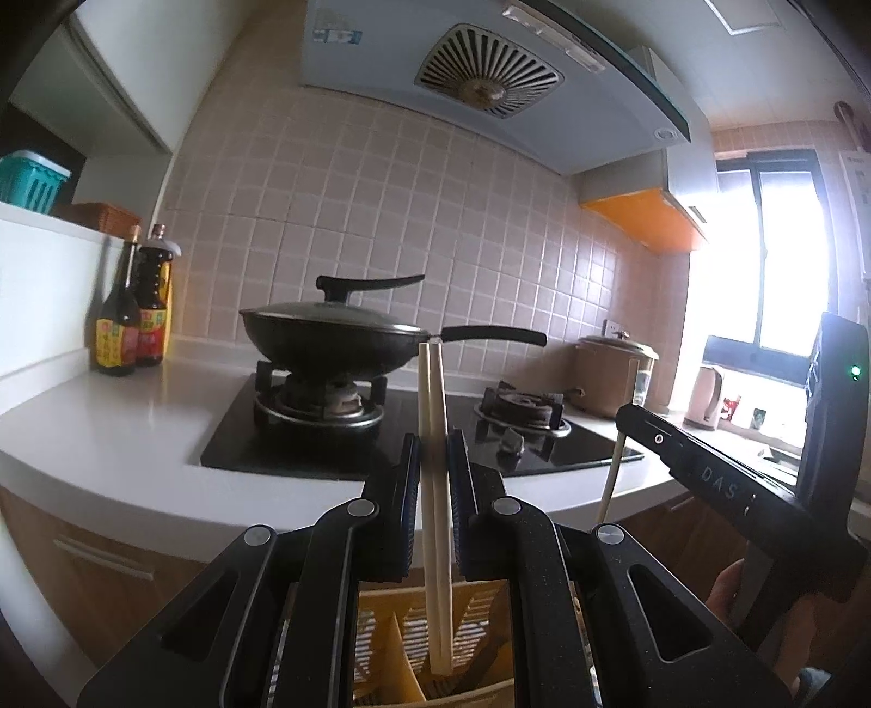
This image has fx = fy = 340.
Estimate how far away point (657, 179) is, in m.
0.693
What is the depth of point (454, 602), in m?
0.163
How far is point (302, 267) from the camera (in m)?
0.720
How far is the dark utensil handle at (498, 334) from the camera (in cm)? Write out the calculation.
True size ≈ 16.9 cm
Edge pixels: (441, 332), (546, 337)
Size in pixels = √((546 - 441)² + (337 - 332)²) = 105 px
Depth = focal length × true size / size in pixels = 340 × 16.9 / 105 = 54.7 cm
